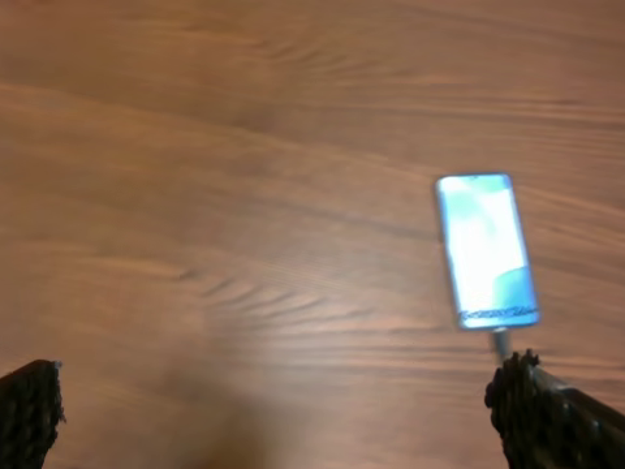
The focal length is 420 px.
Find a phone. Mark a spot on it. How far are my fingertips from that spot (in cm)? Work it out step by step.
Where the fingertips would meet: at (260, 385), depth ≈ 9.5 cm
Phone: at (495, 301), depth ≈ 41.1 cm
Forward = object depth - fingertip depth = 41.1 - 9.5 = 31.6 cm
Right of the fingertips ≈ 22.7 cm
Down from the fingertips ≈ 3.1 cm
Total distance = sqrt(forward^2 + right^2 + down^2) = sqrt(31.6^2 + 22.7^2 + 3.1^2) = 39.0 cm
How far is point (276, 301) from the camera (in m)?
0.415
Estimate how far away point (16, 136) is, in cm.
45.9
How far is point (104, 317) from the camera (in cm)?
40.9
